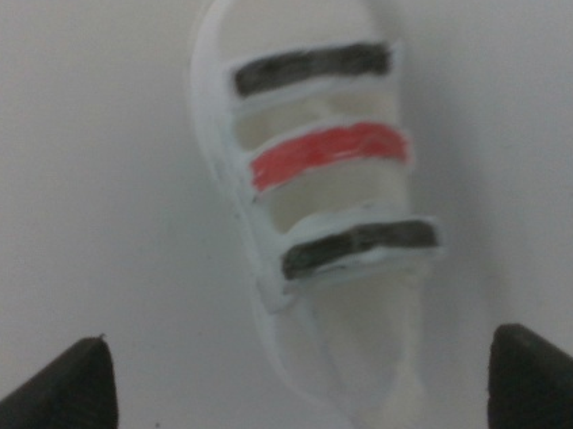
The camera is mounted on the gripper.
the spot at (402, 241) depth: 149 mm
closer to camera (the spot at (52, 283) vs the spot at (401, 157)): the spot at (401, 157)
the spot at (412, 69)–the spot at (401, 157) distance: 48 mm
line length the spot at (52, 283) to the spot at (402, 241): 103 mm
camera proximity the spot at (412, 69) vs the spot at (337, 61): the spot at (337, 61)
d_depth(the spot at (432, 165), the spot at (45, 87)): 32 mm
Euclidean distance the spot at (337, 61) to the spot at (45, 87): 80 mm
